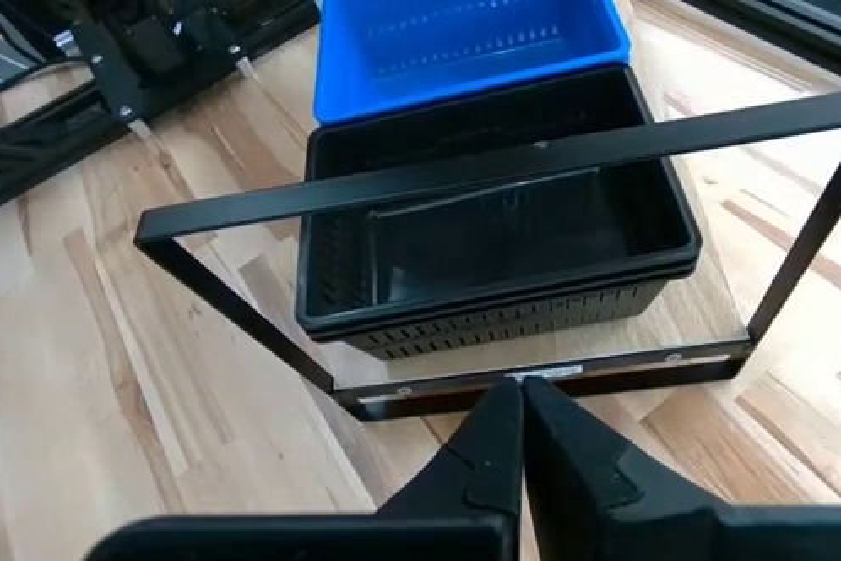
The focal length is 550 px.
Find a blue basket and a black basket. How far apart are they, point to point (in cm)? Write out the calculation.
Blue basket: at (411, 51), depth ≈ 35.3 cm
Black basket: at (515, 261), depth ≈ 27.8 cm
Offset in the image plane ≈ 15.4 cm
Depth offset = 35.3 - 27.8 = 7.5 cm
Straight-line distance = √(offset in the image plane² + depth offset²) = √(15.4² + 7.5²) = 17.1 cm
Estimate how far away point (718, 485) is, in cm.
25.8
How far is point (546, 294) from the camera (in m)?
0.209
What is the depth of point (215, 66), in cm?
48.5
